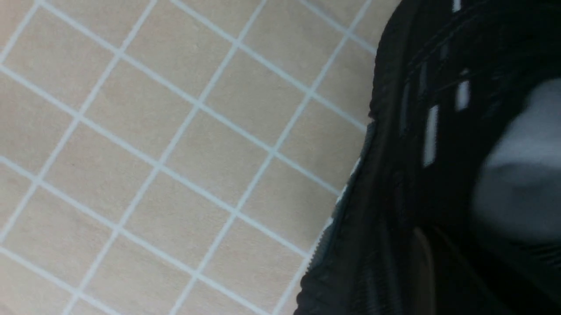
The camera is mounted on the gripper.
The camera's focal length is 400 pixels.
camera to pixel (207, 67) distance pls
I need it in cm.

Pixel (207, 67) sits about 21.6 centimeters away.

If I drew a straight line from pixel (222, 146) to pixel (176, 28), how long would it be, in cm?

They're about 6.8 centimeters apart.

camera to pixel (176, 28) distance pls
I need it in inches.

8.4 inches or so.

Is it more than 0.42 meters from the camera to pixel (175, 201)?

No

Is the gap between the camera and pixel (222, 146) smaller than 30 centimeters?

Yes

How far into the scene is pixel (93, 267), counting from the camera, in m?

It's 0.212 meters away.

